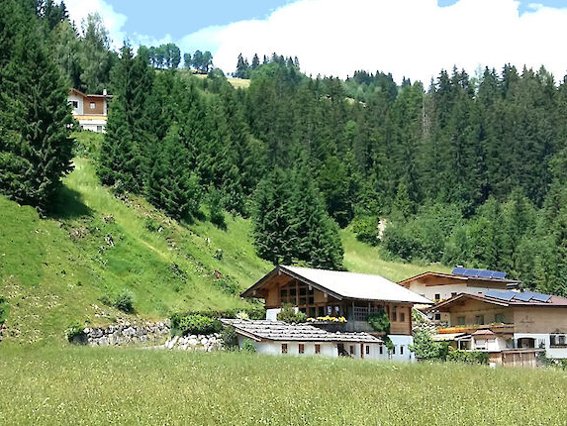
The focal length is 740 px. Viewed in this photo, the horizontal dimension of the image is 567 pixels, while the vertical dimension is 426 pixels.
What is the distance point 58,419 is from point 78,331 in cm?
2486

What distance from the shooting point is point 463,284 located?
79095 millimetres

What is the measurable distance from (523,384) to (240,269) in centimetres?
3946

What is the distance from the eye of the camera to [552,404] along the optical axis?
19.2 metres

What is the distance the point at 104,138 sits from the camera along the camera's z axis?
2670 inches

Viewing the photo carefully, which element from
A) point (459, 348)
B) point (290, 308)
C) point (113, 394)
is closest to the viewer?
point (113, 394)

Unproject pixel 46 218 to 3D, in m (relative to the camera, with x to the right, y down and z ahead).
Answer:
(-16.49, 0.38, 50.55)

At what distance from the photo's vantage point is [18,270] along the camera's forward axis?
4228cm

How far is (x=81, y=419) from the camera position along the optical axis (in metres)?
14.4

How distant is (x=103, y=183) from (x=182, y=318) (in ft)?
82.7

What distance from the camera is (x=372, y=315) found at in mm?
48349

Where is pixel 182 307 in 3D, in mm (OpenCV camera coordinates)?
(-6583, 6160, 47779)

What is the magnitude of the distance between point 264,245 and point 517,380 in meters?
46.6

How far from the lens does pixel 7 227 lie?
46.3 metres

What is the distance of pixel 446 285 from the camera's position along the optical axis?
79478 mm

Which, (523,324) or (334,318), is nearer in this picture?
(334,318)

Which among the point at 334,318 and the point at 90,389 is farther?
the point at 334,318

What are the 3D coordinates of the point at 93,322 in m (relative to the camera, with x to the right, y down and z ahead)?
(-10.55, 6.07, 40.55)

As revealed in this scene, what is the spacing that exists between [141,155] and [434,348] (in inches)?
1268

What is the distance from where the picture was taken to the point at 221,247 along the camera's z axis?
6637 centimetres

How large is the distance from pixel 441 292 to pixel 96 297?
45.8 metres

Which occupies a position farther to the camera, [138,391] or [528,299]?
[528,299]

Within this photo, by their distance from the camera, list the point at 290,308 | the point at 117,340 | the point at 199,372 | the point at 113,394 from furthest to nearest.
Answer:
the point at 290,308
the point at 117,340
the point at 199,372
the point at 113,394
